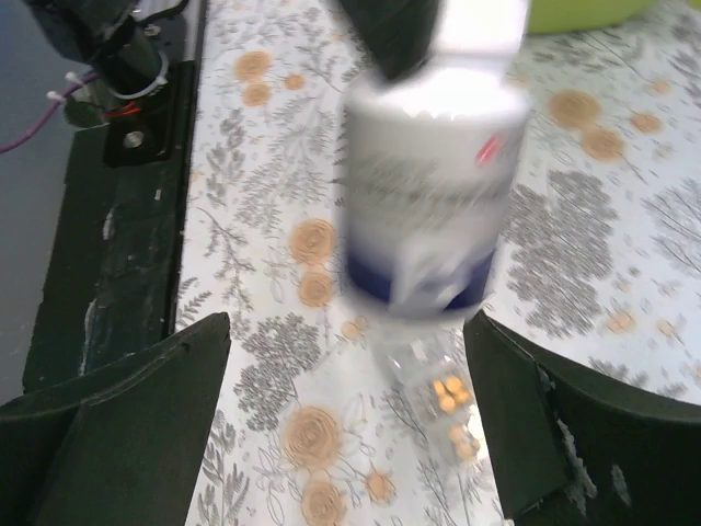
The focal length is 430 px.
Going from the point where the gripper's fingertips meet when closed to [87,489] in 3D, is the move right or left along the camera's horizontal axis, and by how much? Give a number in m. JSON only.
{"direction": "left", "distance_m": 0.042}

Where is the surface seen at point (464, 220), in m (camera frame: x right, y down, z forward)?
(0.029, -0.012, 0.109)

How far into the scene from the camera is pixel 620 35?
1.204 feet

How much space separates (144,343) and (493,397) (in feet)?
0.987

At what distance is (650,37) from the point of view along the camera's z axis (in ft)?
1.183

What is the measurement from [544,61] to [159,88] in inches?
14.54

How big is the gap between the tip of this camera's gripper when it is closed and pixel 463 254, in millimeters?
52

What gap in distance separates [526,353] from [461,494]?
197 mm

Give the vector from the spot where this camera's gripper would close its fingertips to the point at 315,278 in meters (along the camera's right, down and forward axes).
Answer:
(-0.025, -0.011, 0.183)

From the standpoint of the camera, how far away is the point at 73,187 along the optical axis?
415 millimetres

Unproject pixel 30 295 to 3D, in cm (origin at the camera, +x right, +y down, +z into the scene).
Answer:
(-28.4, 2.4, 37.7)

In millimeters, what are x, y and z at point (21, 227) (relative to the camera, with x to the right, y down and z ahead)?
(-317, -39, 409)

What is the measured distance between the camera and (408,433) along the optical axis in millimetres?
279

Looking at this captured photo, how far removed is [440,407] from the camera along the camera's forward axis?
0.920 ft

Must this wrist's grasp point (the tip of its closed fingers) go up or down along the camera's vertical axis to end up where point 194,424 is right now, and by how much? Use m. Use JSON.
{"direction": "down", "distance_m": 0.023}

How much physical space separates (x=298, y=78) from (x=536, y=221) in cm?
25.9

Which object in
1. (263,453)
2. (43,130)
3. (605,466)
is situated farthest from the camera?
(43,130)

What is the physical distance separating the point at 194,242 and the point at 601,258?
316mm

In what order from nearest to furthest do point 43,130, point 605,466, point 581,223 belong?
1. point 605,466
2. point 581,223
3. point 43,130

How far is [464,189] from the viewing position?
105mm

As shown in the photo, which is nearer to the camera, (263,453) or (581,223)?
(263,453)

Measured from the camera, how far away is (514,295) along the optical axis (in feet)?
0.986

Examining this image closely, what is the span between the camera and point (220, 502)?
0.284 m

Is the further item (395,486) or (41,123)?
(41,123)

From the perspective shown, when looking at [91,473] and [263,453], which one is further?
[263,453]

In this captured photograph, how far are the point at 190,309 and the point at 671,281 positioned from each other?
34.8cm

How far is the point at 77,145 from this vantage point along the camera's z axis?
1.433ft
